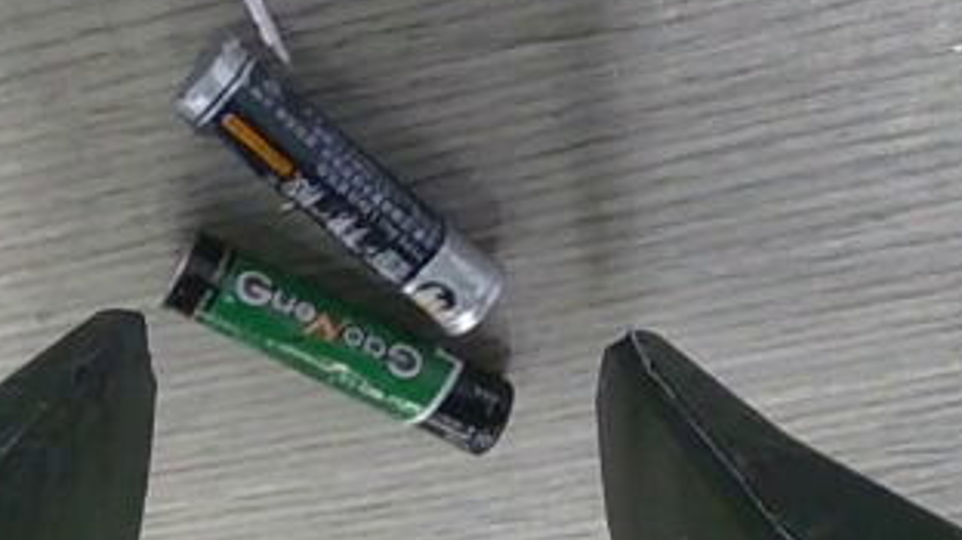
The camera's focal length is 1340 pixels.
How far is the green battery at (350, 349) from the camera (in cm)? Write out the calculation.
True span ≈ 4.3 cm
Edge pixels: (181, 269), (504, 423)
Apparent span = √((504 - 181)² + (423 - 269)²) = 358 px
Depth = focal length · true span / apparent span = 1340 · 4.3 / 358 = 16.1 cm
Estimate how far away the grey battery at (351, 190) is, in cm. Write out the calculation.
True span ≈ 4.3 cm
Edge pixels: (198, 65), (492, 305)
Apparent span = √((492 - 198)² + (305 - 65)²) = 380 px
Depth = focal length · true span / apparent span = 1340 · 4.3 / 380 = 15.2 cm
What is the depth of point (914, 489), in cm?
17.1
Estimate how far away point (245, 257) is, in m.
0.156
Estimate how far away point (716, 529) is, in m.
0.095
